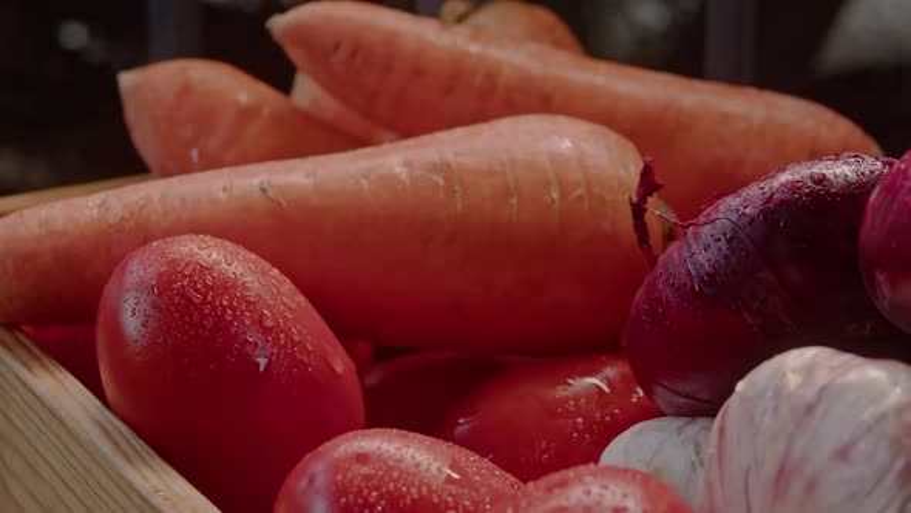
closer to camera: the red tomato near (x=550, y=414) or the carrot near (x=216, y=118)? Should be the red tomato.
